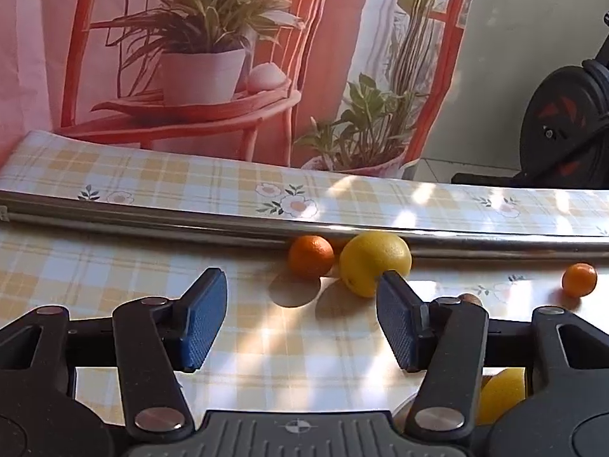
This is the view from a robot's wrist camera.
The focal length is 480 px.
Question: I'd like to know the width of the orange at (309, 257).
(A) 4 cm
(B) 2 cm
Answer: A

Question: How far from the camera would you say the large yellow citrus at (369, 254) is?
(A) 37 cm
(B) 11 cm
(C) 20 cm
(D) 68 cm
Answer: A

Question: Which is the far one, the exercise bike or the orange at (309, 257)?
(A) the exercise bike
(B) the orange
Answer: A

